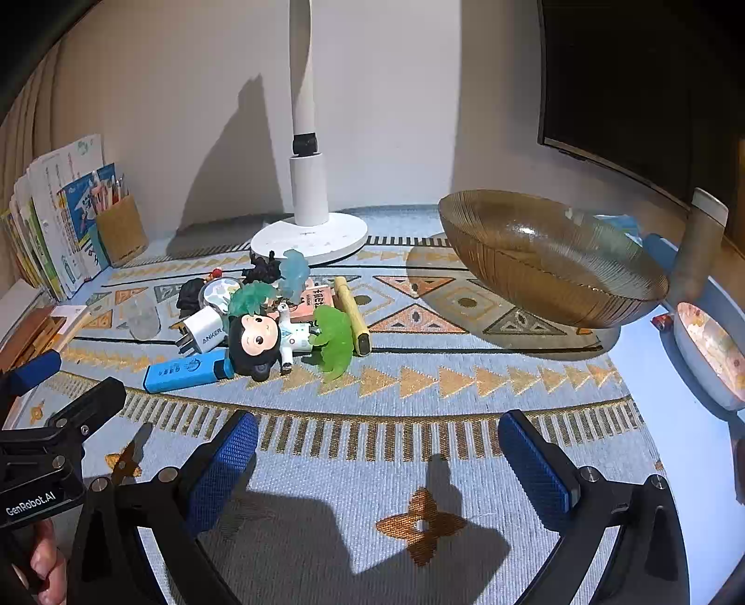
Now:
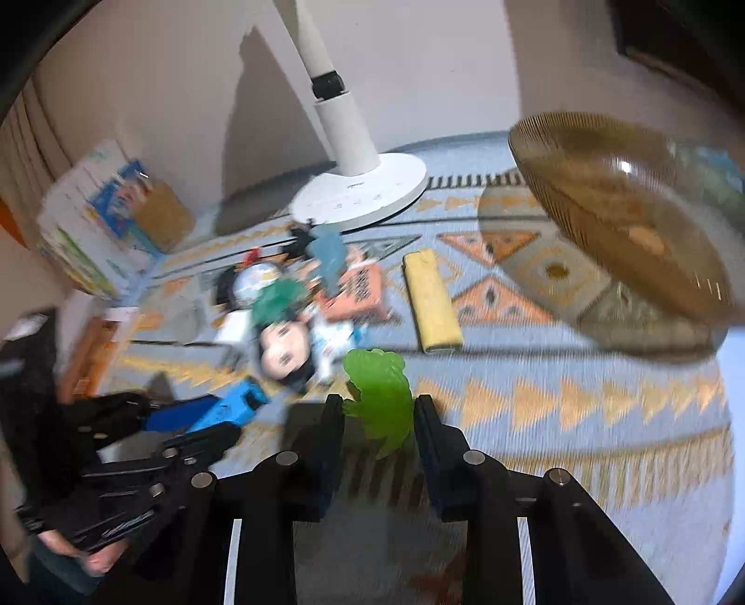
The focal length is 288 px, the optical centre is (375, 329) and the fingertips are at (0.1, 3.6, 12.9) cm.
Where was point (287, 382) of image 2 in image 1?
[255, 364]
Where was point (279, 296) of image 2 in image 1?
[256, 293]
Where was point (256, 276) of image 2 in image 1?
[222, 287]
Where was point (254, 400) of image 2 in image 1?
[222, 371]
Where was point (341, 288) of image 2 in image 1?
[302, 300]
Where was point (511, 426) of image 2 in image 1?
[440, 394]
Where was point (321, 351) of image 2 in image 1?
[287, 340]
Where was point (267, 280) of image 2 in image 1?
[232, 292]
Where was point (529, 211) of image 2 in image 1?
[448, 264]
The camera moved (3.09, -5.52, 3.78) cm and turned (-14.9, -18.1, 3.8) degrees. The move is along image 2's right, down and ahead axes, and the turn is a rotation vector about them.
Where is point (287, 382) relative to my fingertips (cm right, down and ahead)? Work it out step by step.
In image 1: (255, 364)
Lens distortion: small
Corrected for the turn = (255, 364) rotated by (14.9, 18.1, -3.8) degrees = (353, 293)
Parallax in y = 293 - 382 = -89 px
Pixels from centre = 293 - 329 = -36 px
Depth = (focal length * move down - pixels from centre * move ahead) / parallax = (288 * (-5.52) - (-36) * 3.78) / (-89) = (-1589.76 - (-136.08)) / (-89) = -1453.68 / (-89) = 16.3 cm
Right of the camera ~ -5.2 cm
Down from the camera ~ 3.2 cm
Offset = (right, down, depth) - fingertips = (-5.2, 3.2, 16.3) - (0.1, 3.6, 12.9) = (-5.3, -0.4, 3.4) cm
Would closing now pinch that exact spot? no
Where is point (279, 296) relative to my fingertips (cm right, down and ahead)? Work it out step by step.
In image 1: (256, 293)
Lens distortion: small
Corrected for the turn = (256, 293) rotated by (14.9, 18.1, -3.8) degrees = (345, 223)
Parallax in y = 223 - 296 = -73 px
Pixels from centre = 223 - 329 = -106 px
Depth = (focal length * move down - pixels from centre * move ahead) / parallax = (288 * (-5.52) - (-106) * 3.78) / (-73) = (-1589.76 - (-400.68)) / (-73) = -1189.08 / (-73) = 16.3 cm
Right of the camera ~ -5.7 cm
Down from the camera ~ -1.9 cm
Offset = (right, down, depth) - fingertips = (-5.7, -1.9, 16.3) - (0.1, 3.6, 12.9) = (-5.8, -5.5, 3.4) cm
Would closing now pinch that exact spot? no
